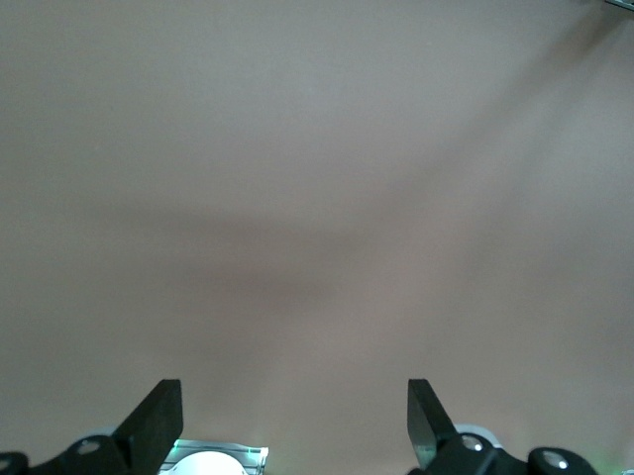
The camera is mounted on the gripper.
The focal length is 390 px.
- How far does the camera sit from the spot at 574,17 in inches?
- 23.4 inches
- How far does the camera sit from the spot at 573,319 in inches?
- 29.3 inches
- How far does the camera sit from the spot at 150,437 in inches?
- 4.9 inches
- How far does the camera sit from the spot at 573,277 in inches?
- 28.3 inches
